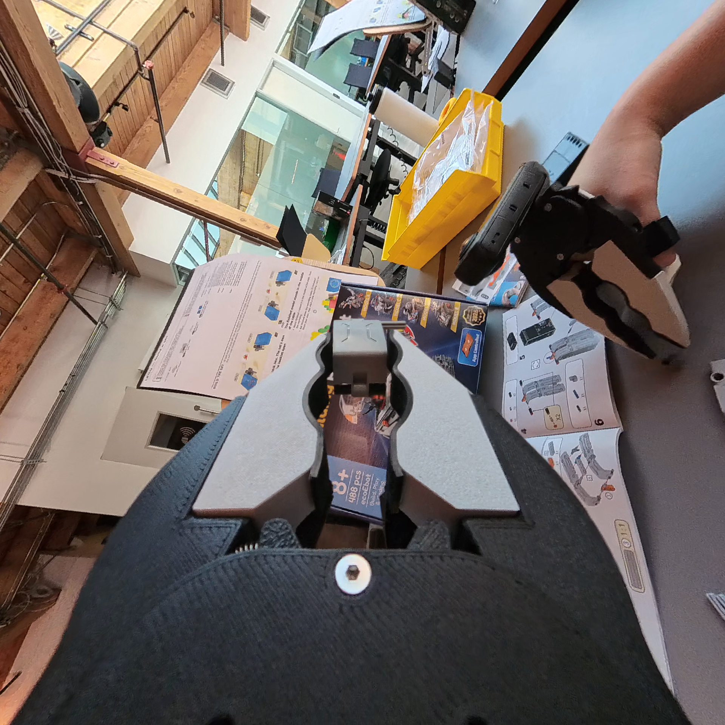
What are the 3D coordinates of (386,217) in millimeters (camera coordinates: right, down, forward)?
(284, -1740, 3654)

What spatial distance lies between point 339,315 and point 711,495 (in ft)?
1.331

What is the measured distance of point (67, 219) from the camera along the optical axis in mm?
3378

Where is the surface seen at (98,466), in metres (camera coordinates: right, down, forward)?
(-3.117, 1.225, 3.595)

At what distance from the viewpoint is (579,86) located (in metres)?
0.435

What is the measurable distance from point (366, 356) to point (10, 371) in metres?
4.566

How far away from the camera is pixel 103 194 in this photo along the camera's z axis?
3.019 meters

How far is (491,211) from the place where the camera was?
53.3 cm

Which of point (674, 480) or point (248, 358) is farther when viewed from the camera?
point (248, 358)

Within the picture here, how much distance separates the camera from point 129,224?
389.6cm

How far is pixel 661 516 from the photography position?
22.6 cm

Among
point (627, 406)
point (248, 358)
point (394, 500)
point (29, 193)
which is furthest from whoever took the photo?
point (29, 193)

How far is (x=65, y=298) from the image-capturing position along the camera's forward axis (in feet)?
11.306

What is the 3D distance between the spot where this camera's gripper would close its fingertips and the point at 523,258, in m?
0.225

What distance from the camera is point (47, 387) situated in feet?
11.672

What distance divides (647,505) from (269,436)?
0.305 m

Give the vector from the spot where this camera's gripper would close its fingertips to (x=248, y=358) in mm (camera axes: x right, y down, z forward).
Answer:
(-195, 8, 370)

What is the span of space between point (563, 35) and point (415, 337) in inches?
22.43

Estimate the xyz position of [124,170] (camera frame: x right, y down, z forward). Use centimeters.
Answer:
(-214.1, -172.7, 273.6)

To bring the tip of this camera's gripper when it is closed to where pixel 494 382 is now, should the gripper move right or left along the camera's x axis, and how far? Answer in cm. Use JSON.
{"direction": "right", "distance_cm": 18.2}

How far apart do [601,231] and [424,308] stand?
23.3 centimetres

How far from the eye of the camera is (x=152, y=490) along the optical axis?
2.65 inches

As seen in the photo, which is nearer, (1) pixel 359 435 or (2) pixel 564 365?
(2) pixel 564 365

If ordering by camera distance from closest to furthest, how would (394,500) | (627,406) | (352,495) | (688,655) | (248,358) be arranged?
1. (394,500)
2. (688,655)
3. (627,406)
4. (352,495)
5. (248,358)

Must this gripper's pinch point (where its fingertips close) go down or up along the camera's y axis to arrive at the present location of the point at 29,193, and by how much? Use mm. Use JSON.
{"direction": "up", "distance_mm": 1578}

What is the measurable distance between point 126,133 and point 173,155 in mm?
544

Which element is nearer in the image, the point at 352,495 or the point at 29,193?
the point at 352,495
